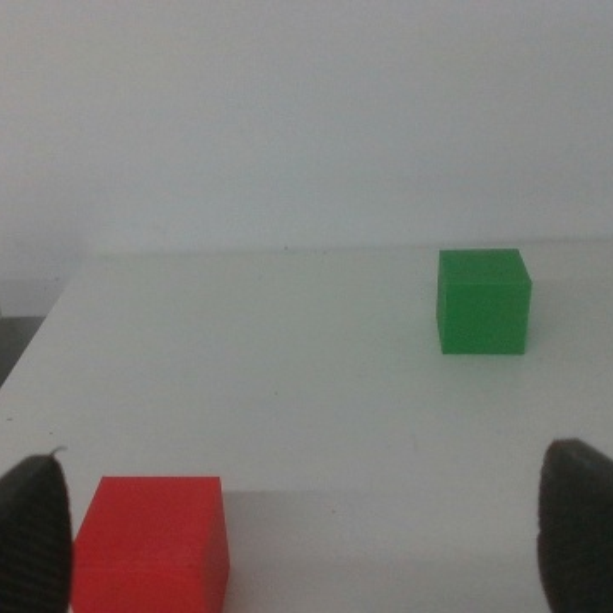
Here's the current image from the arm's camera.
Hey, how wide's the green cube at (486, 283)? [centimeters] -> Close to 5.4 centimeters.
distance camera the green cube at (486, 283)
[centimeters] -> That's 46.3 centimeters.
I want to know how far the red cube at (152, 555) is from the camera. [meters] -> 0.281 meters or so.
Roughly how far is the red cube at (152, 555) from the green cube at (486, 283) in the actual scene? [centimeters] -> Best guess: 27.0 centimeters.
